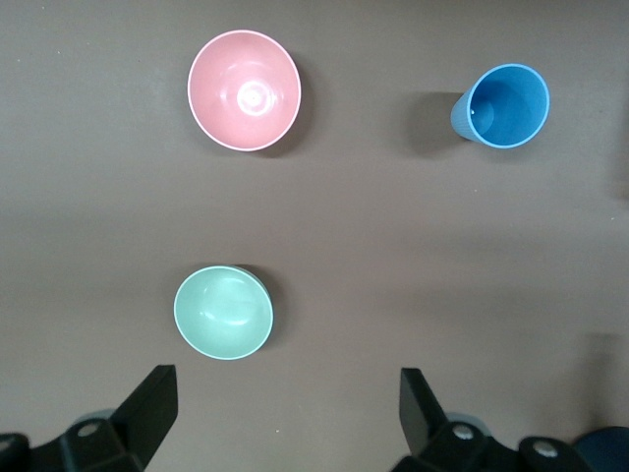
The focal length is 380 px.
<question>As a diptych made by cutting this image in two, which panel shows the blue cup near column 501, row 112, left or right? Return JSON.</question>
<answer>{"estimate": "right"}</answer>
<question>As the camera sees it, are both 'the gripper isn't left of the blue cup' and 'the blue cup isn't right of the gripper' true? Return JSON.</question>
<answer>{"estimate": "no"}</answer>
